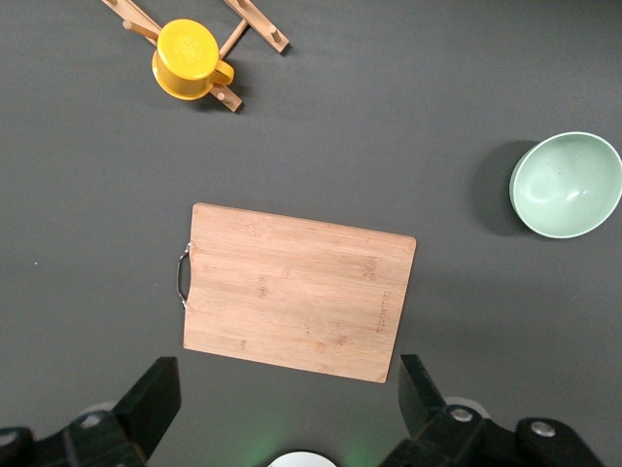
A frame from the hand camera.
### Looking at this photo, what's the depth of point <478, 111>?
51.2 centimetres

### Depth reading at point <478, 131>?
51.8 centimetres

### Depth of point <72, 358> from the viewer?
63.7 centimetres

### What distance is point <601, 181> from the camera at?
49.1 centimetres

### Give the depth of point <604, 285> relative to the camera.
55.3 centimetres

